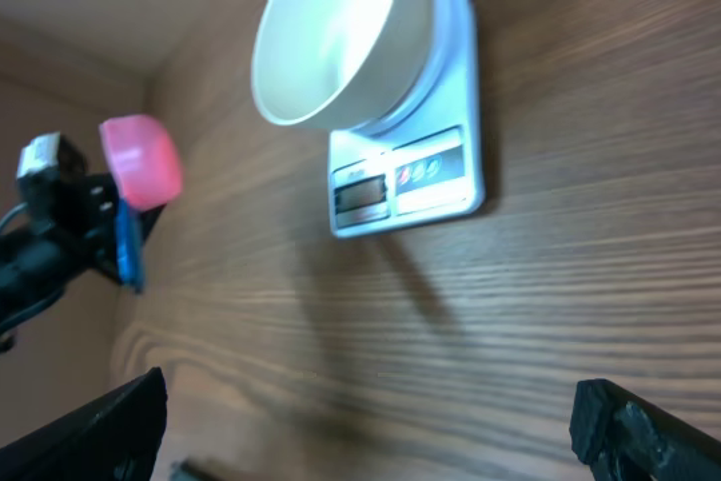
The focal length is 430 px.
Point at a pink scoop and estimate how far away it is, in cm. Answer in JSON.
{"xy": [138, 144], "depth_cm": 31.9}
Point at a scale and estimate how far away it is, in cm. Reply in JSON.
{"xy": [405, 159], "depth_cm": 34.0}
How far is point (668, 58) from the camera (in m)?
0.240
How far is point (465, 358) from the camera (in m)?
0.300
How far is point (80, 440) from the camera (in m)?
0.068
